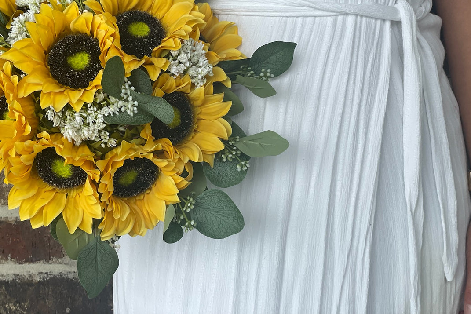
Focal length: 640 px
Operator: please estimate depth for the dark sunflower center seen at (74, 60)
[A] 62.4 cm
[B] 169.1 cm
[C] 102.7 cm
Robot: [A] 62.4 cm
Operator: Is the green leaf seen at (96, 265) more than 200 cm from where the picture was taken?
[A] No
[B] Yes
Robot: [A] No
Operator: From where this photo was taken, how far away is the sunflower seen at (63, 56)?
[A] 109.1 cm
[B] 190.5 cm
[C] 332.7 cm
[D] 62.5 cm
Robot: [D] 62.5 cm
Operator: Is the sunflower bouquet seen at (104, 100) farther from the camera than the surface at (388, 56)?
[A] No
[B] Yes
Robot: [A] No
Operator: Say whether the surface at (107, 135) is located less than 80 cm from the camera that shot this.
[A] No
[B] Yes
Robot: [B] Yes
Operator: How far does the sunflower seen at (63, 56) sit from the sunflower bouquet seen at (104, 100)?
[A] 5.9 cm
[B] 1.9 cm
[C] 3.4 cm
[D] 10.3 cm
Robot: [A] 5.9 cm
